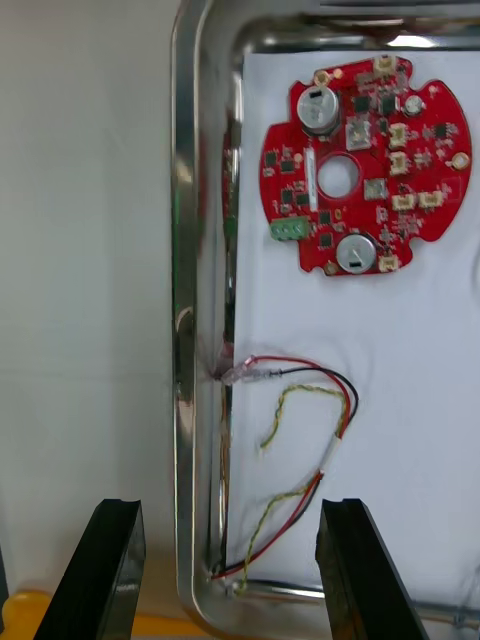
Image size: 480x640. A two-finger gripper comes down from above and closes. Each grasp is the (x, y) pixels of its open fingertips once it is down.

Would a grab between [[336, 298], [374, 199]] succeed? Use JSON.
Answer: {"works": true}

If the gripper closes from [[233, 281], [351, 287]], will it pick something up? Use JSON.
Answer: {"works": false, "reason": "slips"}

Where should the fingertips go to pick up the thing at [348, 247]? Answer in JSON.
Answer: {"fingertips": [[315, 252], [400, 252]]}

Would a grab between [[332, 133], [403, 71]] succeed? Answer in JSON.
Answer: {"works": false, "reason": "finger_hits_object"}

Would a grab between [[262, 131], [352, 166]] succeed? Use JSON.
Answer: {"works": false, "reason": "slips"}

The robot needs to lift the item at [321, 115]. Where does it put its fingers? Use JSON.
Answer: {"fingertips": [[283, 141], [361, 85]]}

